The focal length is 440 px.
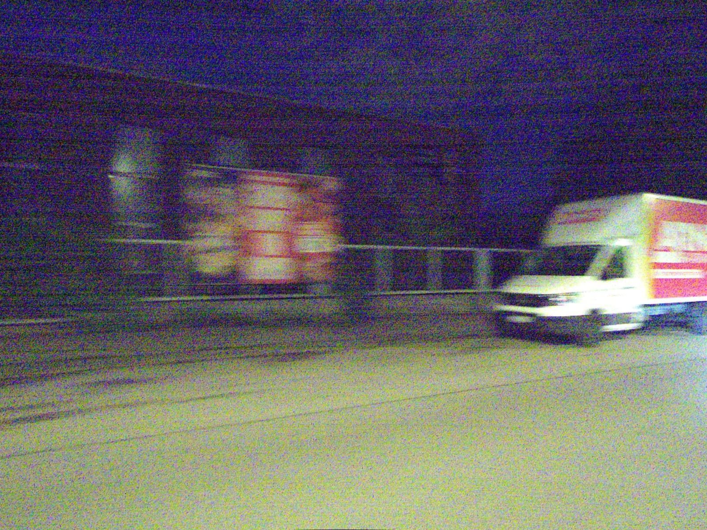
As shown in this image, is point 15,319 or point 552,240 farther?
point 552,240

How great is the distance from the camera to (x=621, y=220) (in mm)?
9676

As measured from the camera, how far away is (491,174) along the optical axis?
21.1 metres

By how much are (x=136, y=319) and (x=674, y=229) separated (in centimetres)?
1232

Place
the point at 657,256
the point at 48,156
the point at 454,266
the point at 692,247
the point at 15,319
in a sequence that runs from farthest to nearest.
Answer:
the point at 454,266
the point at 48,156
the point at 692,247
the point at 657,256
the point at 15,319

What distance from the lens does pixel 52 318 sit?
8.44m

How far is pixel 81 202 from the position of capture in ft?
46.4

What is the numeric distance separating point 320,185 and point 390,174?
911 centimetres

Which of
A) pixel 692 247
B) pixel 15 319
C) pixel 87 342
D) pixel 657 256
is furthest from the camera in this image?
pixel 692 247

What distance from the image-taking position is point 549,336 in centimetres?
968

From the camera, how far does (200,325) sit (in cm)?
909

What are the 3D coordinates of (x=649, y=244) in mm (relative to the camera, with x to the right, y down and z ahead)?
(6655, -451, 9907)

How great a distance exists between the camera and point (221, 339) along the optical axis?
793 centimetres

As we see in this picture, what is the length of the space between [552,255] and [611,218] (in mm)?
1877

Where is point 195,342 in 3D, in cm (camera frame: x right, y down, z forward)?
(-274, 130, 752)

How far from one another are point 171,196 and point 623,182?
17138 millimetres

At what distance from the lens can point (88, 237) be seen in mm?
8259

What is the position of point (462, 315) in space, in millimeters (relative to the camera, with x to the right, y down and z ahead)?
(3000, 1330, 12032)

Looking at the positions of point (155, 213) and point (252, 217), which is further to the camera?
point (155, 213)

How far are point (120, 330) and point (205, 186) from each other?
3.43 m

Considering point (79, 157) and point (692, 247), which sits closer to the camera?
point (692, 247)

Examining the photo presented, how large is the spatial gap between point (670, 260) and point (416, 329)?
245 inches

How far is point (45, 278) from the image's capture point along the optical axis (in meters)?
8.29
